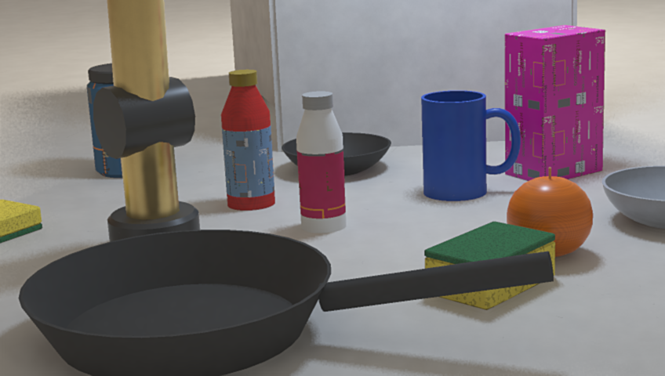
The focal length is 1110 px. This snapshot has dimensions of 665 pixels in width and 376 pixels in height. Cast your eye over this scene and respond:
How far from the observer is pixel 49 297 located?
0.879 meters

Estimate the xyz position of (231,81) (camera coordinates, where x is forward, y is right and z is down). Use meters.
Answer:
(1.165, -0.106, -0.113)

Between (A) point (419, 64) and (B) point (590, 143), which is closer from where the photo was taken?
(B) point (590, 143)

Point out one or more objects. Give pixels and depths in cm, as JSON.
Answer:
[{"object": "bottle", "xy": [321, 166], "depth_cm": 107.9}, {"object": "box", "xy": [556, 100], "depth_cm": 121.3}]

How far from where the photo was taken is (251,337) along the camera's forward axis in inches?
30.47

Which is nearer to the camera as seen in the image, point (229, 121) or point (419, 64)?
point (229, 121)

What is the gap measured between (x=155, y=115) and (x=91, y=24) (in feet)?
6.639

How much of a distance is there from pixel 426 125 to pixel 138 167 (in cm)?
32.1

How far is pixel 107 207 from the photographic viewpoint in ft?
4.007

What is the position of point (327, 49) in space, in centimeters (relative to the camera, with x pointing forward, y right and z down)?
(140.5, -0.6, -17.6)

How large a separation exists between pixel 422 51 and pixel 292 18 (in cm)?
17.0

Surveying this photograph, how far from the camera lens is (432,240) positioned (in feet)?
3.482

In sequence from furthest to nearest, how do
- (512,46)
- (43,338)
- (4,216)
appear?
1. (512,46)
2. (4,216)
3. (43,338)

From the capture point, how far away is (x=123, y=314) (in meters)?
0.899

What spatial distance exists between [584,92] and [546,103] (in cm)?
5.7

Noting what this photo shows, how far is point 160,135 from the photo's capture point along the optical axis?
1028 millimetres

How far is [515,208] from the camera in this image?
981 millimetres

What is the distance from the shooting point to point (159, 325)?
87.3 centimetres
